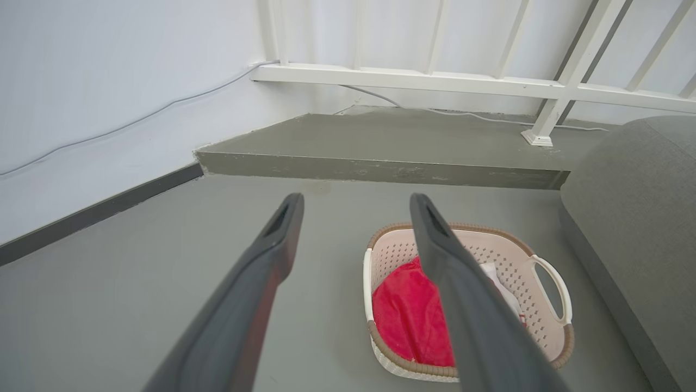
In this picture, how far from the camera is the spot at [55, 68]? 442mm
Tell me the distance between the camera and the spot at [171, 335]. 451mm
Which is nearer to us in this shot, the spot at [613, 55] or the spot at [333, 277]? The spot at [333, 277]
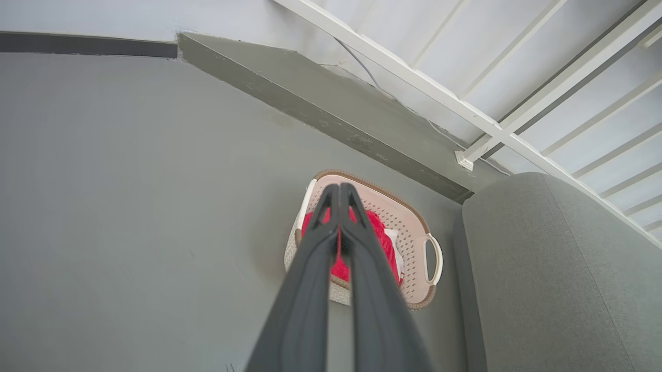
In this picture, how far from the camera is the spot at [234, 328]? 407mm
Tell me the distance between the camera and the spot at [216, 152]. 587mm
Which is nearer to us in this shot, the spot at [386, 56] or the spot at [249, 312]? The spot at [249, 312]
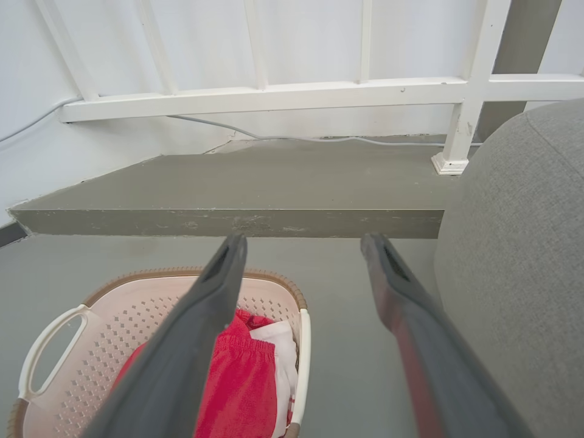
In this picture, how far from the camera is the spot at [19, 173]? 668mm
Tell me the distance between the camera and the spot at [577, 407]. 143mm
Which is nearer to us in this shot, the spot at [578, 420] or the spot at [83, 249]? The spot at [578, 420]
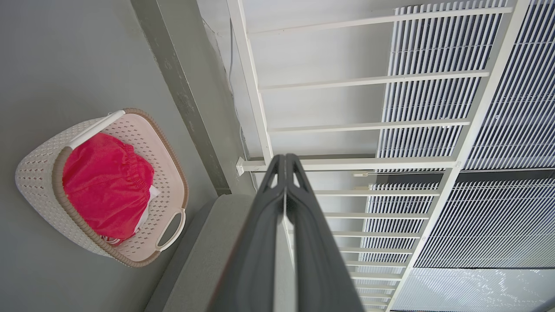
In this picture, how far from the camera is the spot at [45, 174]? 275mm
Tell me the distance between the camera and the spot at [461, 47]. 648mm
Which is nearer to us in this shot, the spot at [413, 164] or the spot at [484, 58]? The spot at [484, 58]
